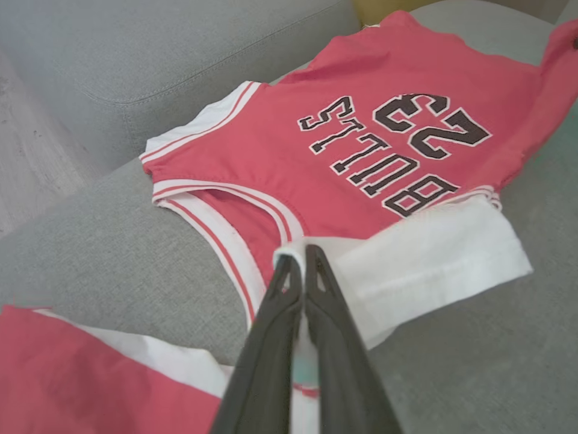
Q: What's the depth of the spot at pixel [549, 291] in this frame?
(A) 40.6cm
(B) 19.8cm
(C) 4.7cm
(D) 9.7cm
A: B
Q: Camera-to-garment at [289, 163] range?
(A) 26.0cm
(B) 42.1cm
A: A
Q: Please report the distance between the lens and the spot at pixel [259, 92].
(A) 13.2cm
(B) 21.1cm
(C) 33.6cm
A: C
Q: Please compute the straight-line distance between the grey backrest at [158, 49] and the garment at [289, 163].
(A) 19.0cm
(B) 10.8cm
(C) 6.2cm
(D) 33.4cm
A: D
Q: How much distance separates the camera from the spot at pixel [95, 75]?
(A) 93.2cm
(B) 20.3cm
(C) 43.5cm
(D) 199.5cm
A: C
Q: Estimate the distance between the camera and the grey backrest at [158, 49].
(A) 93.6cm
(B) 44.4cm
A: B
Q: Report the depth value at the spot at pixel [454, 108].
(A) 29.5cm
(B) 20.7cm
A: A
